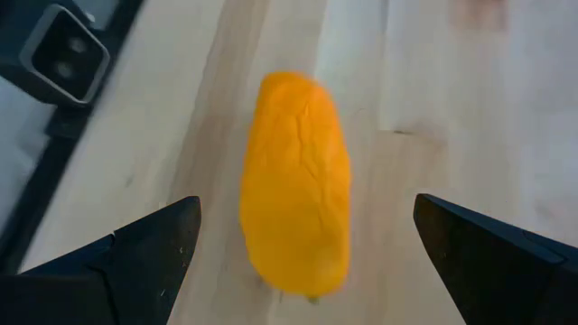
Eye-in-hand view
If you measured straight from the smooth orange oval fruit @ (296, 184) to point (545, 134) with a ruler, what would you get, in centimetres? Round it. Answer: Roughly 17 cm
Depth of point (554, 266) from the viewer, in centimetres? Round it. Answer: Roughly 6 cm
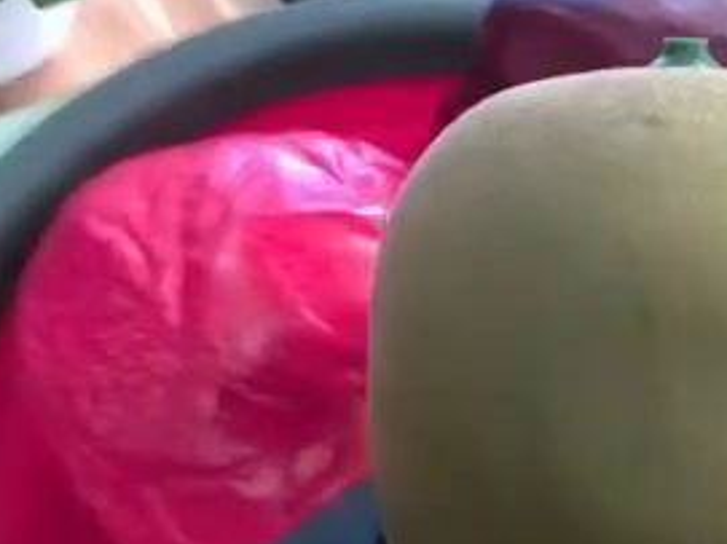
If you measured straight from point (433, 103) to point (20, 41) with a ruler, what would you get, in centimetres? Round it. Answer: Roughly 28 cm
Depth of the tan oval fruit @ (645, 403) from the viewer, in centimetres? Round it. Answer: Roughly 6 cm
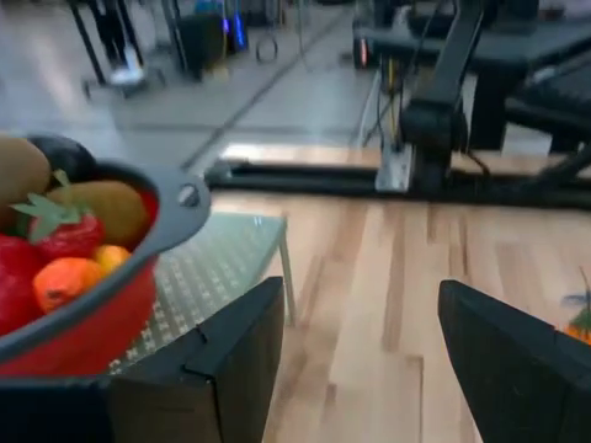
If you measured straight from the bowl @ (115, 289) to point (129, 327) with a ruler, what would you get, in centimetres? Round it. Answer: Roughly 6 cm
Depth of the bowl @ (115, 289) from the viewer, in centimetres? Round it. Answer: Roughly 20 cm
